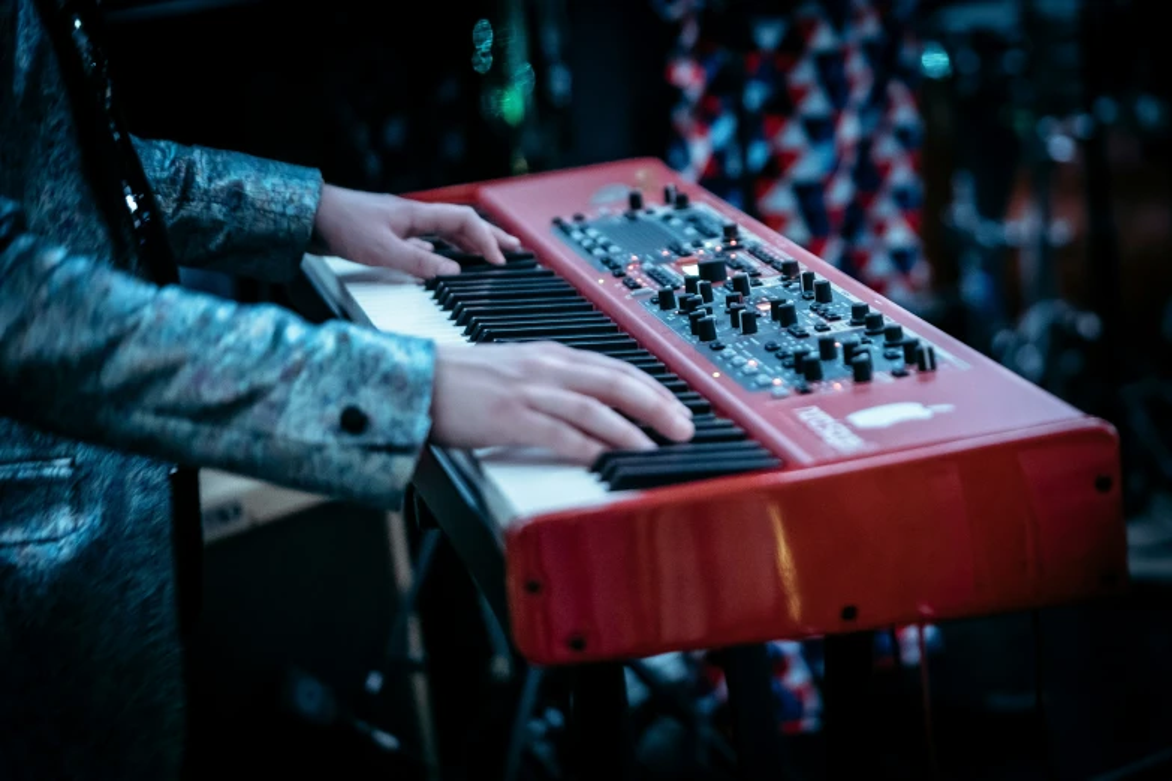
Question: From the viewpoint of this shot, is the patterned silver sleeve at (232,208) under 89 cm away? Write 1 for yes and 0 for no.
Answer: 0

